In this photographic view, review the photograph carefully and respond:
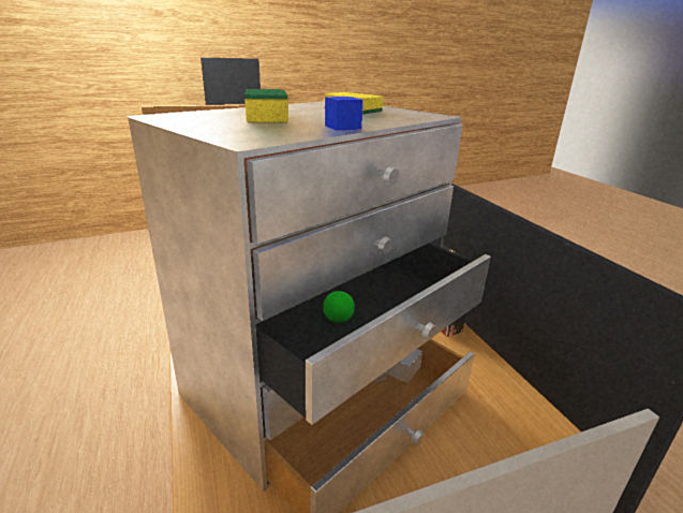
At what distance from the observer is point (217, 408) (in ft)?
2.533

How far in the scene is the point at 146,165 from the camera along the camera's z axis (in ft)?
2.210

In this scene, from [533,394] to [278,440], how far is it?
0.573m

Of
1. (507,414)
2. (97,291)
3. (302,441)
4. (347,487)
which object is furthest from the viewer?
(97,291)

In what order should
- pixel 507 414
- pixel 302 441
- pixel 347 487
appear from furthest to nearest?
pixel 507 414
pixel 302 441
pixel 347 487

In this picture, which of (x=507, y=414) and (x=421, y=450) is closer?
(x=421, y=450)

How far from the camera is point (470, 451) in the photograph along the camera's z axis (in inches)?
32.05

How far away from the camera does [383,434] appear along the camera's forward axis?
0.708m

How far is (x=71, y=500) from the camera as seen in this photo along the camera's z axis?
1403 millimetres

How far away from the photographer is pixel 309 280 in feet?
2.014

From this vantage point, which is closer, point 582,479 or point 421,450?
point 582,479

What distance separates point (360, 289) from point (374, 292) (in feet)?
0.100

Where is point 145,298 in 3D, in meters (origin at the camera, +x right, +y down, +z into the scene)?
(-1.164, 0.251, 2.518)

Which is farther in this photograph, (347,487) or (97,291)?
(97,291)

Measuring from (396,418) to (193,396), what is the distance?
1.340ft

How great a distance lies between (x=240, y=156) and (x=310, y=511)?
534 millimetres

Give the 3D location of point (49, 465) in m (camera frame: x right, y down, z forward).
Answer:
(-1.042, 0.745, 1.518)

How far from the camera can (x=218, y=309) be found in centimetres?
63.8

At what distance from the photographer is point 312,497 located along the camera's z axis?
62.4 cm

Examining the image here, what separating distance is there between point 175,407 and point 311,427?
29.5cm

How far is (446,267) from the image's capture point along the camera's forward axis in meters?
0.876

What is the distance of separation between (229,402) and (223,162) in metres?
0.422

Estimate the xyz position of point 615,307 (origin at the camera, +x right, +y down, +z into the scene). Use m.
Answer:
(0.541, 0.101, 0.837)
